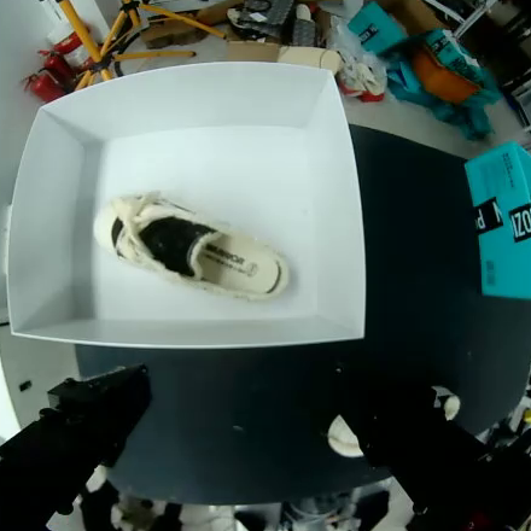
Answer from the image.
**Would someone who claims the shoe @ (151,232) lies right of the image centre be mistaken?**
yes

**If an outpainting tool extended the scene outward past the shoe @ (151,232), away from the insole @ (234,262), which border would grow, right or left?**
left

